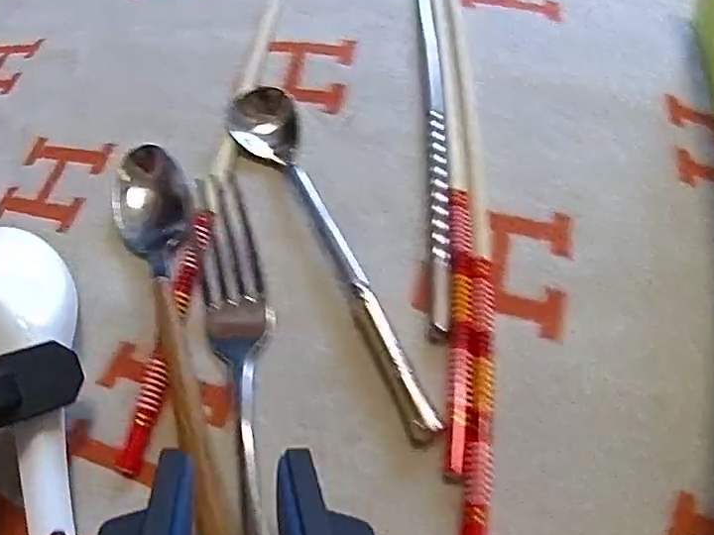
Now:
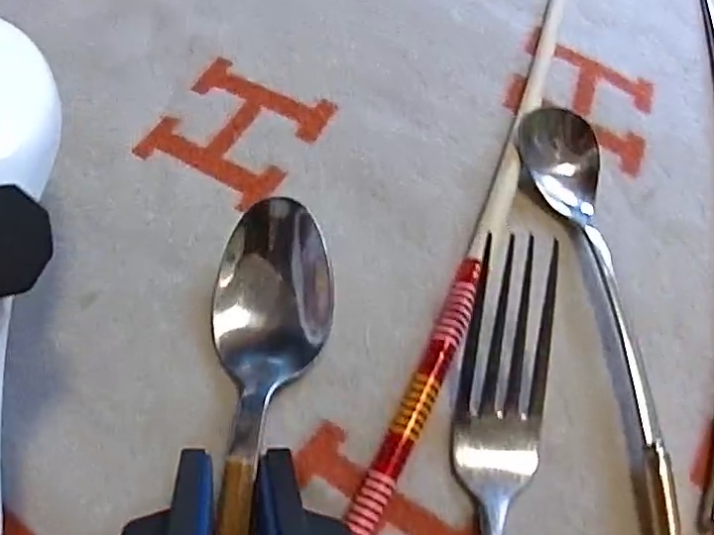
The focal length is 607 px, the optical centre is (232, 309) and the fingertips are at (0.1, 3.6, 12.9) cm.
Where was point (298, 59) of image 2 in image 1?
[90, 121]
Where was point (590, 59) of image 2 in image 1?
[300, 43]
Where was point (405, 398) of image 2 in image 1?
[169, 310]
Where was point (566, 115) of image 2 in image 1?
[263, 92]
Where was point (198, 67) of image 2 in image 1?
[27, 148]
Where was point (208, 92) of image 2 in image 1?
[34, 162]
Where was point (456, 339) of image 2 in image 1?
[197, 263]
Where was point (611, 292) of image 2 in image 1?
[313, 198]
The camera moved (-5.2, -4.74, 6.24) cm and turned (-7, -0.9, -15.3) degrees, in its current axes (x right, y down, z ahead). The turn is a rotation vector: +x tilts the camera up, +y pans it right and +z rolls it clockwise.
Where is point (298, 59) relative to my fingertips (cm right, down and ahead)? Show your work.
In image 1: (90, 121)
Lens distortion: too large to triangulate
Depth ≈ 17.9 cm
Right of the camera ≈ 2.1 cm
Down from the camera ≈ -7.9 cm
Offset = (right, down, depth) - fingertips = (2.1, -7.9, 17.9) - (0.1, 3.6, 12.9) = (2.0, -11.5, 5.0) cm
Is that point where the fingertips would close? no
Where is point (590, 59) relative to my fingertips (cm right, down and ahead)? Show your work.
In image 1: (300, 43)
Lens distortion: too large to triangulate
Depth ≈ 16.2 cm
Right of the camera ≈ 11.8 cm
Down from the camera ≈ -8.2 cm
Offset = (right, down, depth) - fingertips = (11.8, -8.2, 16.2) - (0.1, 3.6, 12.9) = (11.7, -11.8, 3.3) cm
Is that point where the fingertips would close? no
